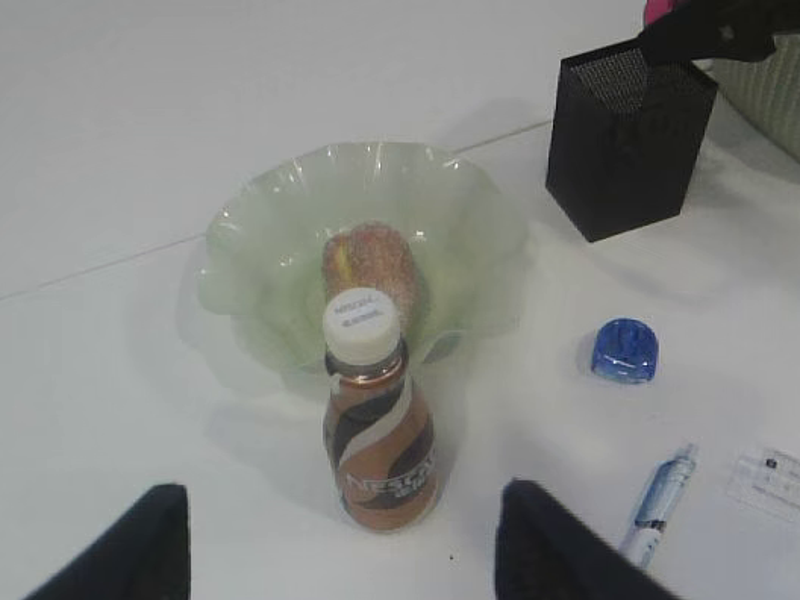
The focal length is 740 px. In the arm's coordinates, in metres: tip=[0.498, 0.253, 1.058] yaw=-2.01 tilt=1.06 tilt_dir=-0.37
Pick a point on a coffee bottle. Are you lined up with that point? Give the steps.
Coffee bottle: pixel (381, 426)
Where the gripper would land if it went straight down: below the picture
Error right in the picture ≈ 0.001 m
Error up in the picture ≈ 0.135 m
Picture right, in the arm's axes = (cos(yaw), sin(yaw)) = (cos(-2.01), sin(-2.01)) = (-0.425, -0.905)
Picture up, in the arm's axes = (-sin(yaw), cos(yaw)) = (0.905, -0.425)
Move = error right · picture right + error up · picture up = 0.001 · (-0.425, -0.905) + 0.135 · (0.905, -0.425) = (0.122, -0.058) m
Goal = tip + move = (0.498, 0.253) + (0.122, -0.058) = (0.620, 0.195) m
Distance to move = √(0.122² + (-0.058)²) = 0.135 m
Lined up (within 0.02 m)? 0.135 ≥ 0.02, so no
